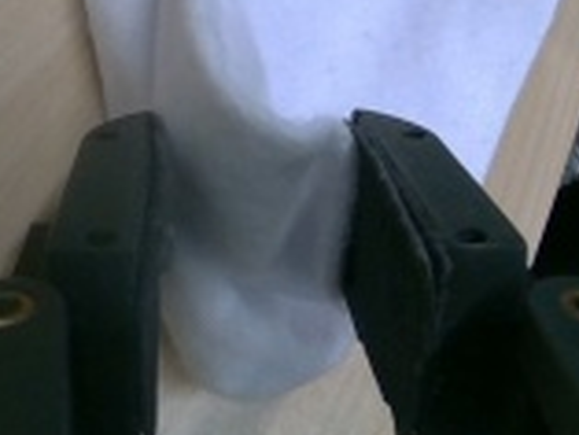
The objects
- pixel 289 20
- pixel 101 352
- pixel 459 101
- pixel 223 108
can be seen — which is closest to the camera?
pixel 101 352

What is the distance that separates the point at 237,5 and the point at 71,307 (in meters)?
0.048

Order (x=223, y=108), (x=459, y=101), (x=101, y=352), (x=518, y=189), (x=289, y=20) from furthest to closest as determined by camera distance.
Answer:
(x=518, y=189) > (x=459, y=101) > (x=289, y=20) > (x=223, y=108) > (x=101, y=352)

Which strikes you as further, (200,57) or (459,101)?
(459,101)

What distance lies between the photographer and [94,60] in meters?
0.108

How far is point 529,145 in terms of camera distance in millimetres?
198

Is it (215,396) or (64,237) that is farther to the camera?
(215,396)

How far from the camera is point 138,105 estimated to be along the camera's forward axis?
0.102m

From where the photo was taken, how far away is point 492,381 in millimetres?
80

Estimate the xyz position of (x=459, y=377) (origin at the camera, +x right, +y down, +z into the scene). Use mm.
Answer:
(15, 15, 80)

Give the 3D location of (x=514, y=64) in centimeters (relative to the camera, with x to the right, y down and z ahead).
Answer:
(4.4, -3.0, 16.2)

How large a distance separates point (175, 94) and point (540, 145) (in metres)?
0.127

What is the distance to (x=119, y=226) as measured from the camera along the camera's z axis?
7.5 cm

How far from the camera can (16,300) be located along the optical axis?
69 millimetres

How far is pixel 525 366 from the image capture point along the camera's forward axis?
0.243 ft

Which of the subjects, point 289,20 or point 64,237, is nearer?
point 64,237

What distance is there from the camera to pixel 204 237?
3.91 inches

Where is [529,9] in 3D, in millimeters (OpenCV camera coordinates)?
(49, -43, 168)

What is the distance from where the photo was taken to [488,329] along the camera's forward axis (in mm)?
78

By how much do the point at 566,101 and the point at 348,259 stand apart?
0.133m

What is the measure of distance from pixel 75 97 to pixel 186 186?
0.97 inches
